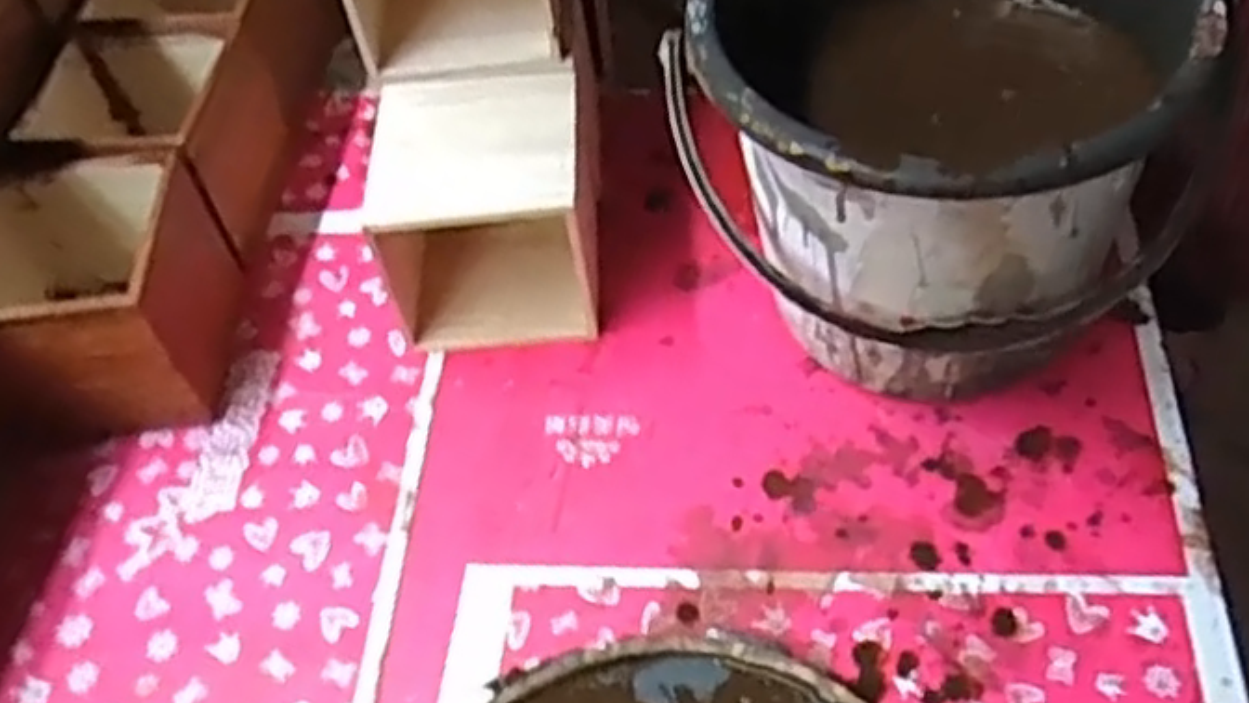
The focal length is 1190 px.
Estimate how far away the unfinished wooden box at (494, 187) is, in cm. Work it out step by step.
Endpoints: (479, 74), (479, 347)
Actual span ≈ 17.9 cm
Apparent span = 347 − 74 = 273 px
Depth = focal length × actual span ÷ apparent span = 1190 × 17.9 ÷ 273 = 78.0 cm
